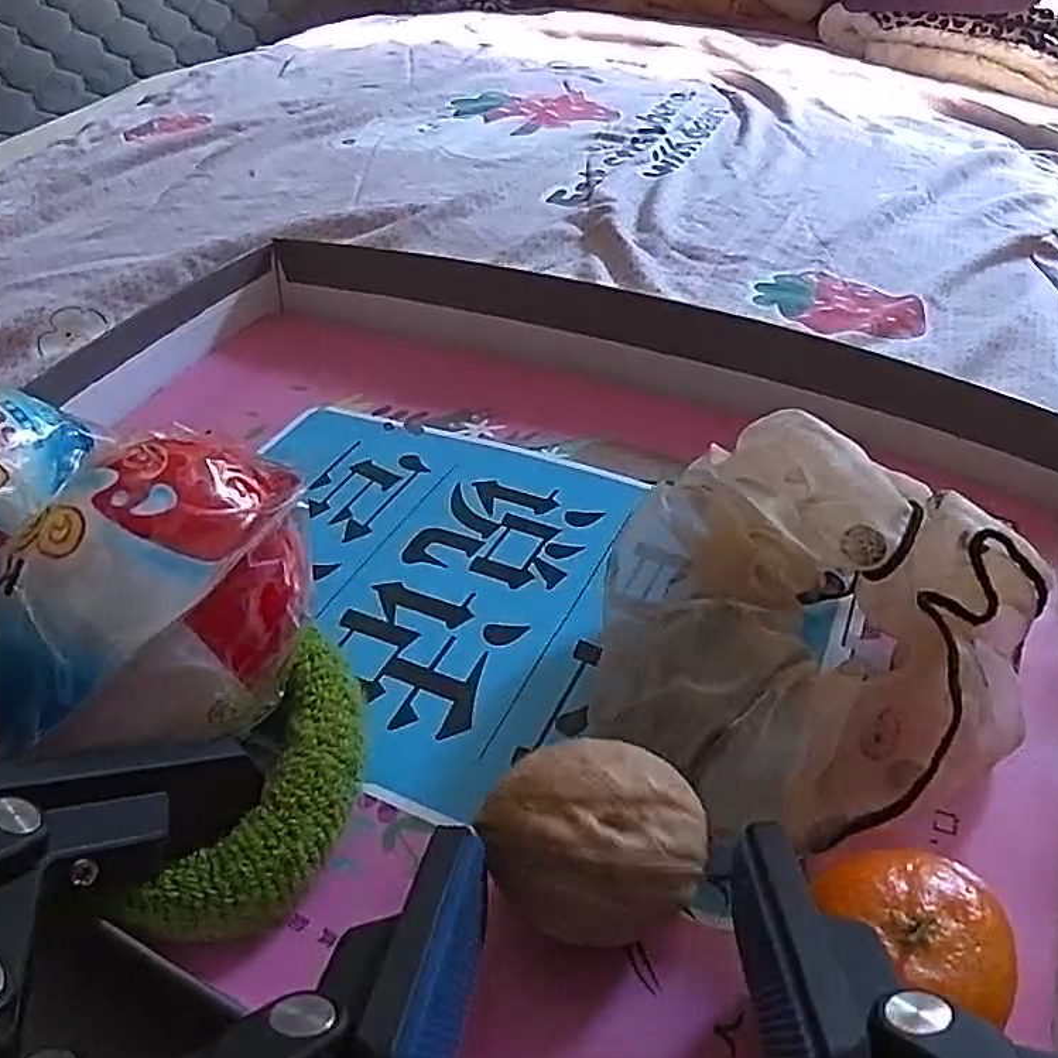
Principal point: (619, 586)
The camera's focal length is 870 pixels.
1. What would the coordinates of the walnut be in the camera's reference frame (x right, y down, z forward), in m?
-0.002, 0.030, 0.119
